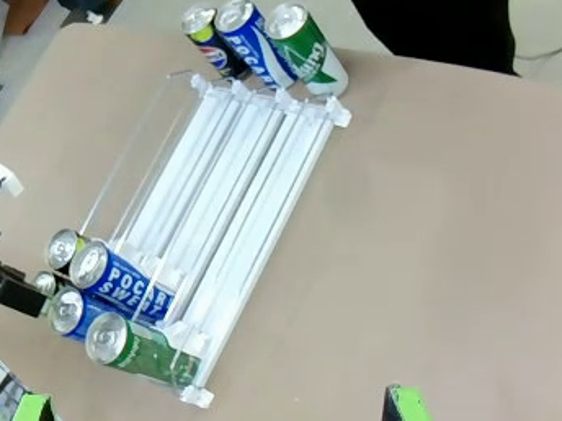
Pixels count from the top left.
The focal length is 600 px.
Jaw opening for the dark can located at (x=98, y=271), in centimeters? Around 4.8 centimeters, I'd say.
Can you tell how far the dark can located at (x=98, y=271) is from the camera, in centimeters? 60.2 centimeters from the camera.
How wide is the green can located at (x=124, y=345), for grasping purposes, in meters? I'd say 0.047 meters.
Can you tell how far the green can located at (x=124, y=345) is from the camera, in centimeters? Roughly 54.9 centimeters.
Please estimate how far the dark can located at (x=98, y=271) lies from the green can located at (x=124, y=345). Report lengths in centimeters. It comes to 9.1 centimeters.
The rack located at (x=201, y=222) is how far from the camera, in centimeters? The camera is 73.7 centimeters from the rack located at (x=201, y=222).
